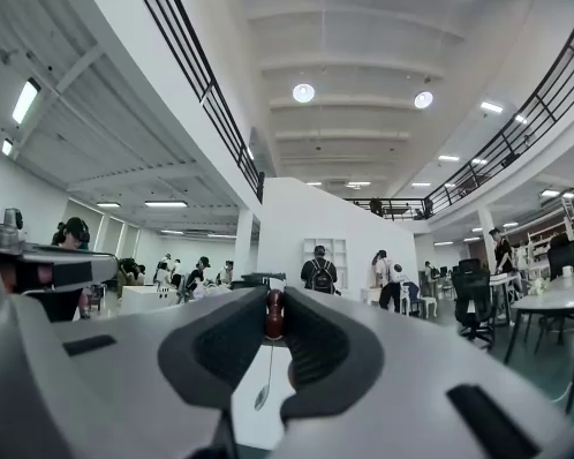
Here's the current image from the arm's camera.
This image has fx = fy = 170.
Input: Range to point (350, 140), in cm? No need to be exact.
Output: 699 centimetres
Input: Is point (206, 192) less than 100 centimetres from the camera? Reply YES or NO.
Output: NO
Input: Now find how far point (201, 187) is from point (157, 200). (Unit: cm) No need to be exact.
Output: 190 centimetres
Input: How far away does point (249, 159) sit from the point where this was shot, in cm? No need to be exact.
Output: 428 centimetres
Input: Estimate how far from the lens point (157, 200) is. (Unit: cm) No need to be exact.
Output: 409 centimetres
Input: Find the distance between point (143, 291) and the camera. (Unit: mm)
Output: 3713 millimetres
